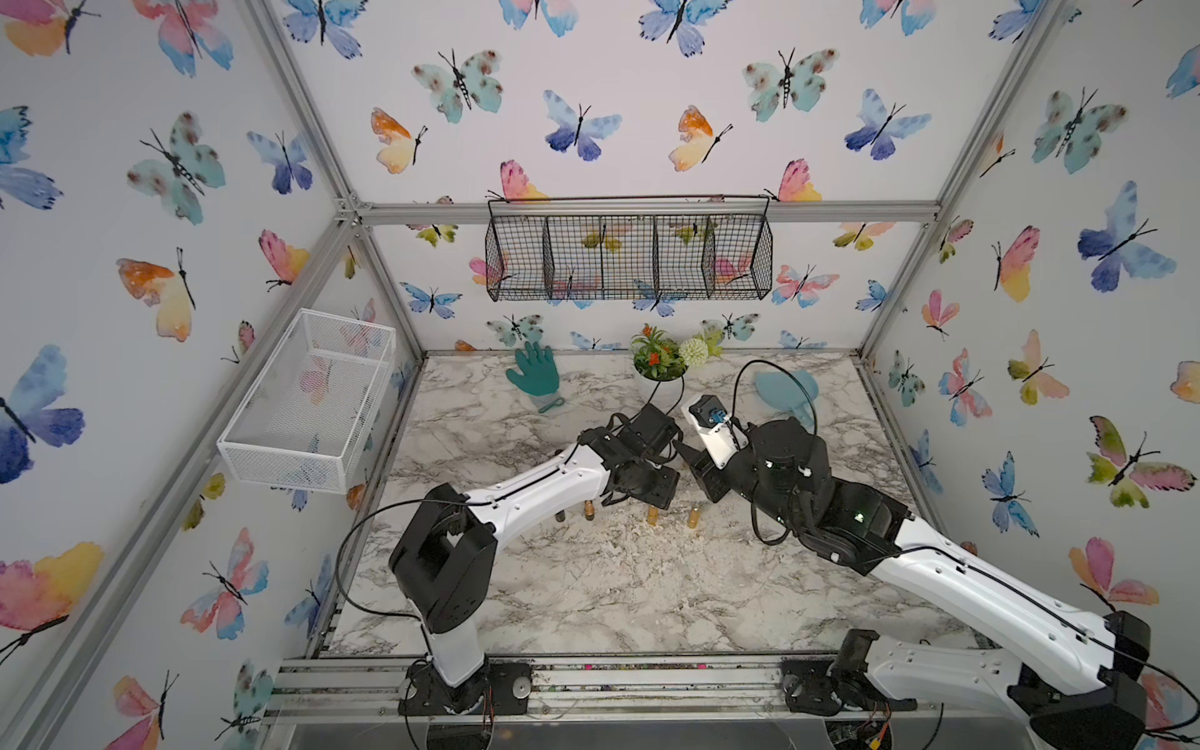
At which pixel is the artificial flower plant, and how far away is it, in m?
(656, 355), 1.001 m
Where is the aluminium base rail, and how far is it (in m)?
(303, 690), 0.763 m
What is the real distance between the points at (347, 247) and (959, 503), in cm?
140.6
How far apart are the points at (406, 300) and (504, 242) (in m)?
0.327
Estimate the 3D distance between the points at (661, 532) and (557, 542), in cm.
20.5
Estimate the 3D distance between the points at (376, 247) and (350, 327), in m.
0.334
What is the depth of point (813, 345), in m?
1.269
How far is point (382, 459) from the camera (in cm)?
109.3
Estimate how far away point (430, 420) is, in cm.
110.2
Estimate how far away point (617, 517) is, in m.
0.943
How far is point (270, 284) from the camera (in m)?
0.778
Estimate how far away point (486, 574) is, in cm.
47.5
